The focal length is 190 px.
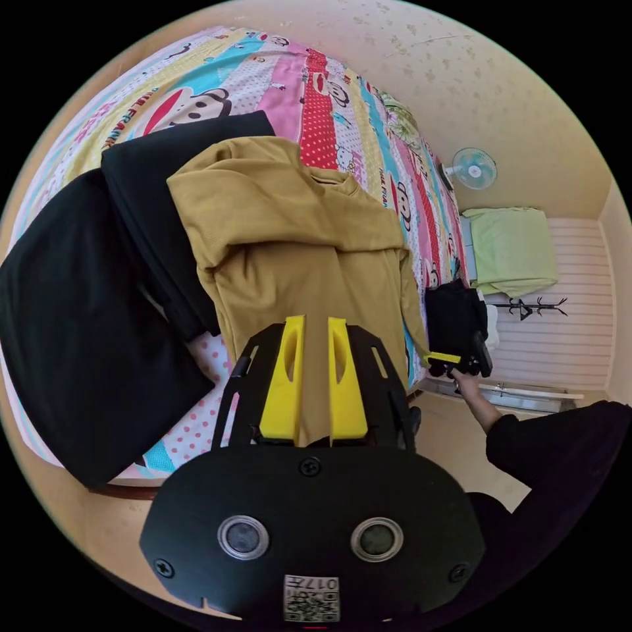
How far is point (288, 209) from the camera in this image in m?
0.187

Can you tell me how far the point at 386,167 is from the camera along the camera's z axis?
0.443m

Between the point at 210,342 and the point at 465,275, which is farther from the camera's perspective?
the point at 465,275

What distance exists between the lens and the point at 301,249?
214 millimetres

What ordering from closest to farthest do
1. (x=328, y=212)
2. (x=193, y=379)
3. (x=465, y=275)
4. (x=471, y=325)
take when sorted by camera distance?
(x=193, y=379)
(x=328, y=212)
(x=471, y=325)
(x=465, y=275)

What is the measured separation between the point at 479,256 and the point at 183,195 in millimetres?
2358

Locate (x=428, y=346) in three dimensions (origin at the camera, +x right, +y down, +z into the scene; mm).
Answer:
(404, 88, 603)

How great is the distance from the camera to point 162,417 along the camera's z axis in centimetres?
14.7

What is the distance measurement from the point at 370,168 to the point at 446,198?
935mm

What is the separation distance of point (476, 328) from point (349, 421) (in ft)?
2.346

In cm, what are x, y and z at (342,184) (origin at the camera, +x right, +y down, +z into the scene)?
(4.9, -27.3, 30.7)

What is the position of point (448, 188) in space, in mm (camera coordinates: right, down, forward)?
(952, -972, 936)

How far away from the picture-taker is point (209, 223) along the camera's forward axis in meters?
0.131

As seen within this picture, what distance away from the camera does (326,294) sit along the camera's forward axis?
27.2 centimetres

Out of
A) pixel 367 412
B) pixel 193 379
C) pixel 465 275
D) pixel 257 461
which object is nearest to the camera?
pixel 257 461

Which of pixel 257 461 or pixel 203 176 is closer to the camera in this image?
pixel 257 461

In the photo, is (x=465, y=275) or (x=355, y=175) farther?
(x=465, y=275)

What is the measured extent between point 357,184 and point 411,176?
499 millimetres

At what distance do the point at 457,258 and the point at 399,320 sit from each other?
86.6cm

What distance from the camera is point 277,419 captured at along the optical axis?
0.065 metres

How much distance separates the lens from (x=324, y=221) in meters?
0.223

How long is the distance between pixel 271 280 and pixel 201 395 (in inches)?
6.17

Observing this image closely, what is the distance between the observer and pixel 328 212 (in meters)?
0.286
